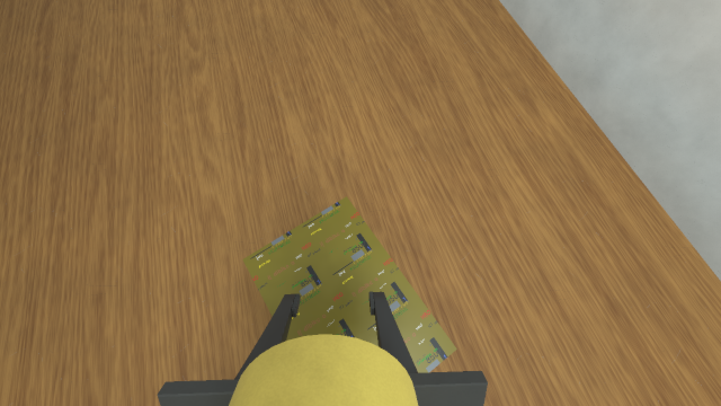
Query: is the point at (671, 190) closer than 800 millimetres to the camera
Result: Yes
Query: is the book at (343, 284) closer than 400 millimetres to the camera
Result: Yes
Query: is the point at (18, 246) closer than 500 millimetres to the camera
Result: Yes
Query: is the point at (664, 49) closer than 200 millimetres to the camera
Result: No
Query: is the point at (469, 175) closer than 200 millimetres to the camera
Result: No
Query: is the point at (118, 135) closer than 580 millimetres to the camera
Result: Yes
